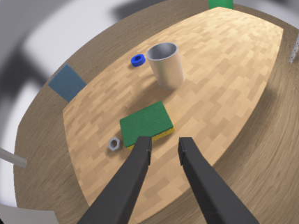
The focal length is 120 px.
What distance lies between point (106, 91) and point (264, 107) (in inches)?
45.59

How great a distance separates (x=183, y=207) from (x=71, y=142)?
76.1cm

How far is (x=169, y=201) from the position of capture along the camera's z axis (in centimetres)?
19.1

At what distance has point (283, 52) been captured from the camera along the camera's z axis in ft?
2.560

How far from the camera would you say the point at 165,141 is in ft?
0.840

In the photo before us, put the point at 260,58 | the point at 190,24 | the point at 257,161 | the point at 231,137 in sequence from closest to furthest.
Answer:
1. the point at 231,137
2. the point at 260,58
3. the point at 190,24
4. the point at 257,161

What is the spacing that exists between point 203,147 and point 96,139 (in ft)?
0.923

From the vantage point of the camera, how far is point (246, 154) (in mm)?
618

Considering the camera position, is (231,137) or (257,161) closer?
(231,137)

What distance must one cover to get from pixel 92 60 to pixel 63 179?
2149 mm

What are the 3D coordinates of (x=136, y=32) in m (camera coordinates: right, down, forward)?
(-0.315, -1.689, 2.181)

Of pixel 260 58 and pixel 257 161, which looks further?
pixel 257 161

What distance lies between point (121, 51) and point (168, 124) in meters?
2.010

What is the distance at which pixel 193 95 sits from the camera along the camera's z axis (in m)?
0.288

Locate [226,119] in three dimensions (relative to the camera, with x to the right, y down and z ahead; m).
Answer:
(0.168, 0.018, 0.229)

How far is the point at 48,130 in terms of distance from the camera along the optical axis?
1.596m

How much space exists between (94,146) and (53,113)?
220.0cm

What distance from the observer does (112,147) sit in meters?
0.273

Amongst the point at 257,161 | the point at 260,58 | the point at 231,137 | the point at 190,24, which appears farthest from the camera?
the point at 257,161

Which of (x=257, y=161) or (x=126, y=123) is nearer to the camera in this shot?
(x=126, y=123)

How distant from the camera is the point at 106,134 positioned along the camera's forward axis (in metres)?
0.320

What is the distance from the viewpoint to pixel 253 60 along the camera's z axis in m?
0.267

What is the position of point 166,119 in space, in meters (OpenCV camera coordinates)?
(0.035, 0.015, 0.249)
